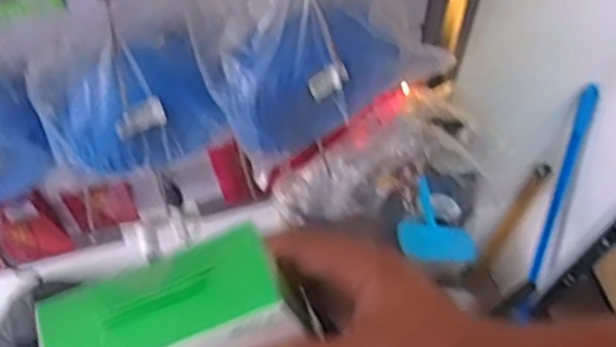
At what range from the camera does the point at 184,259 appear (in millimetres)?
278

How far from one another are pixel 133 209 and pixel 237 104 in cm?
36.1

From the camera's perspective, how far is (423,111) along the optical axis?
896 mm

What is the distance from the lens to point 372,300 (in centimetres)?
35.1

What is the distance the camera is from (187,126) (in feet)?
2.469

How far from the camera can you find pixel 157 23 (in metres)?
0.674

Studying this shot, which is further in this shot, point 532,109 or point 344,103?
point 532,109

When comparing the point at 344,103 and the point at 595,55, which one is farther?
the point at 595,55

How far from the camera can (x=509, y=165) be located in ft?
4.721

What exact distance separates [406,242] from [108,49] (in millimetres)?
690

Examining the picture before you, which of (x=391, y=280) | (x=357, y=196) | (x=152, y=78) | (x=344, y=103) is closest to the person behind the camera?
(x=391, y=280)

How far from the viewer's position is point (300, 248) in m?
0.350

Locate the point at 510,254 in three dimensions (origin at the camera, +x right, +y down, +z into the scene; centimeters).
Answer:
(49.4, 19.8, 178.0)

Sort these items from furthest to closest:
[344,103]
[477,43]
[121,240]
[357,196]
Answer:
[477,43] → [121,240] → [357,196] → [344,103]

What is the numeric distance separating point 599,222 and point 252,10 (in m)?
0.867

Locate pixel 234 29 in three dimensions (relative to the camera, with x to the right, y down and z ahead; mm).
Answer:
(-68, -134, 678)

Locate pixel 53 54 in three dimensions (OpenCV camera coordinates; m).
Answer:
(-0.219, -0.102, 0.627)

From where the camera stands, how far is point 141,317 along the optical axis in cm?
27.3

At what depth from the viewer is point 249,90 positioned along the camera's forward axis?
701 millimetres

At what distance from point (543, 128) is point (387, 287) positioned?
1026mm

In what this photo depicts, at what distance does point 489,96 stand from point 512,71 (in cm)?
8.7

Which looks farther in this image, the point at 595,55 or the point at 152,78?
the point at 595,55

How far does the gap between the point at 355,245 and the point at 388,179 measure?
23.56 inches
